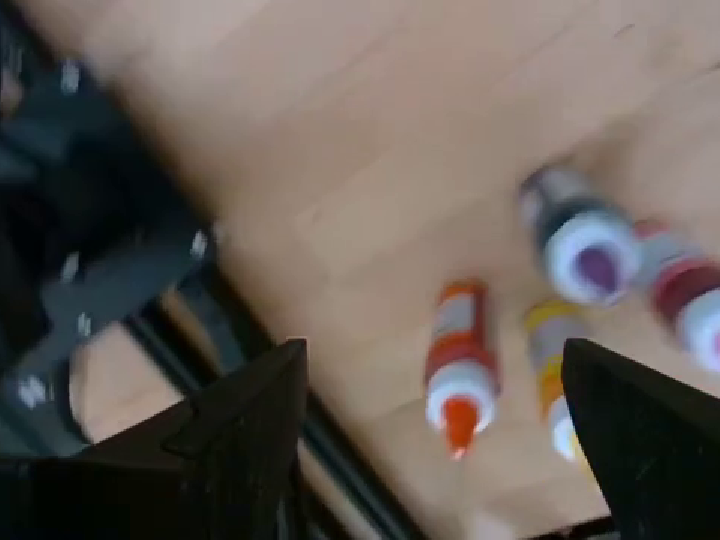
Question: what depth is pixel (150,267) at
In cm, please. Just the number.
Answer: 28.8

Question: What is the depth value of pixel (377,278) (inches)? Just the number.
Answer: 11.5

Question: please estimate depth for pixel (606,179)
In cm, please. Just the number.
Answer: 24.5

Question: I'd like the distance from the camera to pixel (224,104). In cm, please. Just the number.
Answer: 27.0

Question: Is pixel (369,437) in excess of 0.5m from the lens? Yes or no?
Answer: no

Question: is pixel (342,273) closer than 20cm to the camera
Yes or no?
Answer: no

